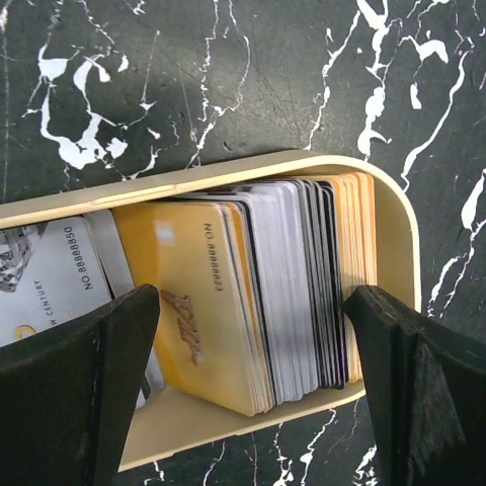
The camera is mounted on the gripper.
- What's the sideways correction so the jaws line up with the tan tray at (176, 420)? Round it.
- left: 3 centimeters
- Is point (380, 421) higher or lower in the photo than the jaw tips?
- lower
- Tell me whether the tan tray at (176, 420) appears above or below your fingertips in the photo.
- below
